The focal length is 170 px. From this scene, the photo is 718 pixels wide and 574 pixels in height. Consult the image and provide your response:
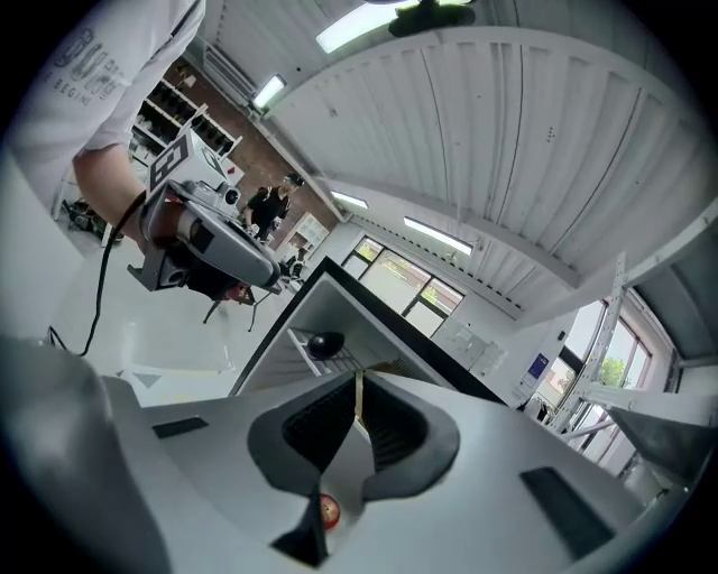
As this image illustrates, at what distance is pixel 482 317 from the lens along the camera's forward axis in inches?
118.18

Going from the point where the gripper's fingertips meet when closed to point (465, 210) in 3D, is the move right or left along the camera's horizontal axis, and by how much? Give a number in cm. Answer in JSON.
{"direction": "right", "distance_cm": 140.7}

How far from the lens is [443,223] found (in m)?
2.523

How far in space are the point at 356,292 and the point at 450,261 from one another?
3923mm

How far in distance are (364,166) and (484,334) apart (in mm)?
3926

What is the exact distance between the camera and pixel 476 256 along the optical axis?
2630mm

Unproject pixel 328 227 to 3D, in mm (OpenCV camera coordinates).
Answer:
(-986, -1809, 4970)

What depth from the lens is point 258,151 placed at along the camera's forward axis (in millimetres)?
3025

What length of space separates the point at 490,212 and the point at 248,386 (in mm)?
2531

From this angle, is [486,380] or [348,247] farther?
[348,247]

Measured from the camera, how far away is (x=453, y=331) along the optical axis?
3.036 metres

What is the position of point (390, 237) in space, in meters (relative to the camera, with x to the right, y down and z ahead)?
(0.819, -1.316, 4.404)

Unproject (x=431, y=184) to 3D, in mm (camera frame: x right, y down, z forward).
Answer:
(979, -1407, 2036)

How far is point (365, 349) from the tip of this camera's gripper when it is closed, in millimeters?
299

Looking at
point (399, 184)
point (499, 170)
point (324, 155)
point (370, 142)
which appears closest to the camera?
point (499, 170)

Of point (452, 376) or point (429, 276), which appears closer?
point (452, 376)

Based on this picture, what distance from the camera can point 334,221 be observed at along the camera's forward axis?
500.5 centimetres

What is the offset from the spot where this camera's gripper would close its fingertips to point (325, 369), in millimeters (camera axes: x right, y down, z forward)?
(-47, 77, 139)

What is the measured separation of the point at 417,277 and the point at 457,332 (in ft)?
5.045

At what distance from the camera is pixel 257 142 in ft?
9.510

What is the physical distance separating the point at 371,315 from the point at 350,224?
197.91 inches

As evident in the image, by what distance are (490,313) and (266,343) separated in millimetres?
3933

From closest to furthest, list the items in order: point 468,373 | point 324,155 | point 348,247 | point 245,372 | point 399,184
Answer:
point 468,373 < point 245,372 < point 399,184 < point 324,155 < point 348,247

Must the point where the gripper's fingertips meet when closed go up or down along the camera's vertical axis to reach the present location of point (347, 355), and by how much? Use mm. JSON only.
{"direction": "down", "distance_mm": 96}

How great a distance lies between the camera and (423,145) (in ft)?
5.071

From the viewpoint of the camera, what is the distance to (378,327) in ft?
0.673

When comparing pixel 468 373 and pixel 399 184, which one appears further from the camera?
pixel 399 184
